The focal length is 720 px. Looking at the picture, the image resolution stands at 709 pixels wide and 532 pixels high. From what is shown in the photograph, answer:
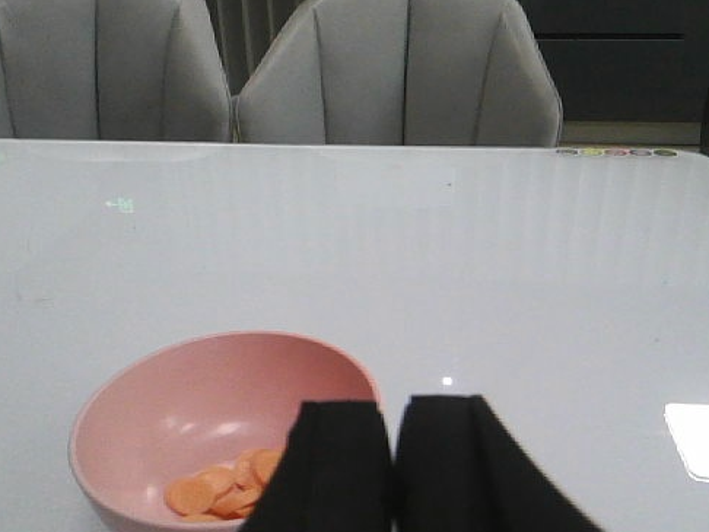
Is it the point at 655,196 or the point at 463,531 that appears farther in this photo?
the point at 655,196

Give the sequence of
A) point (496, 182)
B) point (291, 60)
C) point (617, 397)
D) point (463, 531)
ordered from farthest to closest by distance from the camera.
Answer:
point (291, 60) → point (496, 182) → point (617, 397) → point (463, 531)

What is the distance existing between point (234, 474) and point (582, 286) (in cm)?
31.2

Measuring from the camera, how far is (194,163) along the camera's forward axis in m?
0.821

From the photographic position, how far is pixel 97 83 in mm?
1198

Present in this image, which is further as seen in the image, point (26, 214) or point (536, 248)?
point (26, 214)

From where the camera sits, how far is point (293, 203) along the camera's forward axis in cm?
70.6

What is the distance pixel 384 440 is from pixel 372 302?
423 mm

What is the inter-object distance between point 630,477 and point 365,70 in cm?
88.3

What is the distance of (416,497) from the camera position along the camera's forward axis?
9.2 cm

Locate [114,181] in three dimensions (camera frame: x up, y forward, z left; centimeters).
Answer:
(9.0, 77.1, 25.4)

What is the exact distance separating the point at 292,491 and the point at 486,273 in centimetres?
48.8

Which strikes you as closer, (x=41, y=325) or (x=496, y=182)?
(x=41, y=325)

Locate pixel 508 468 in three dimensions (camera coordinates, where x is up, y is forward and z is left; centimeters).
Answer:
(-2.6, 9.1, -1.9)

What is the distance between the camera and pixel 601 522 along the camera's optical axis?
335 millimetres

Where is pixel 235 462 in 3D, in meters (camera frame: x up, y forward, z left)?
(-0.099, 0.366, 0.060)

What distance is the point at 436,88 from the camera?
1114mm

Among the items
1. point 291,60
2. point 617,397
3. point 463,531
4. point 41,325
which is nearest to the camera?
point 463,531

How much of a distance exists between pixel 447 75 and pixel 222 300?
0.699 metres

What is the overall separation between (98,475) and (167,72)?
3.031 ft

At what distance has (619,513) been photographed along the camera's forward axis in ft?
1.117

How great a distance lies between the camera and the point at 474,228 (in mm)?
644

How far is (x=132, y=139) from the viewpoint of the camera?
1192 mm
